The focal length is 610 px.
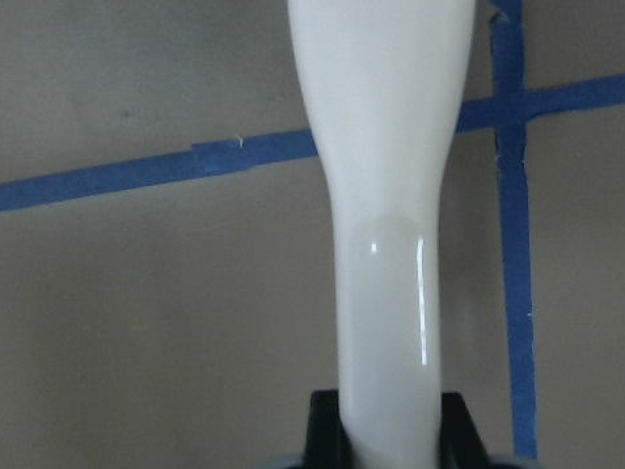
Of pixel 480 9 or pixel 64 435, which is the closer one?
pixel 480 9

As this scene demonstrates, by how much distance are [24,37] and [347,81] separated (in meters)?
0.11

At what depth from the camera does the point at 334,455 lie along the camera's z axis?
12.7 cm

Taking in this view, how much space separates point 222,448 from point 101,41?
16.6 centimetres

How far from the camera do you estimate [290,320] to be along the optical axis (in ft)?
0.74

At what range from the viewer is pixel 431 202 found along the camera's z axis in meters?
0.13

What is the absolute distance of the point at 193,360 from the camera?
0.24 metres

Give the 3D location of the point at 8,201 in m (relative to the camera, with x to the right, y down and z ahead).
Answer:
(-0.100, -0.011, 0.205)

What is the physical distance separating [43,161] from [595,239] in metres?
0.19

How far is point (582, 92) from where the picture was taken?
0.19m

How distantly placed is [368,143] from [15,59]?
0.405ft

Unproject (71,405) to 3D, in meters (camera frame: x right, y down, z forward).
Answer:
(-0.094, 0.067, 0.245)

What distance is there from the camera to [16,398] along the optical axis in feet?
0.80

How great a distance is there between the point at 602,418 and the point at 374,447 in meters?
0.16

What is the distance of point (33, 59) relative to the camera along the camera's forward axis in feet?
0.60

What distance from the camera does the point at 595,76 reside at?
0.18m

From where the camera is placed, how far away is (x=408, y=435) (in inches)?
5.32

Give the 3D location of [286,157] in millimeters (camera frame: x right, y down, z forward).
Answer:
(-9, -25, 198)

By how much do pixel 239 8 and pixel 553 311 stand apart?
0.15 m

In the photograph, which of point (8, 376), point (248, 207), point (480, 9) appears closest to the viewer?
point (480, 9)

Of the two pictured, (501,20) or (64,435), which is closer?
(501,20)

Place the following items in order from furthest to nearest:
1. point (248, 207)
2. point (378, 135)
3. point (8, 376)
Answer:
point (8, 376)
point (248, 207)
point (378, 135)

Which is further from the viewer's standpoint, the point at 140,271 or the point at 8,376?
the point at 8,376
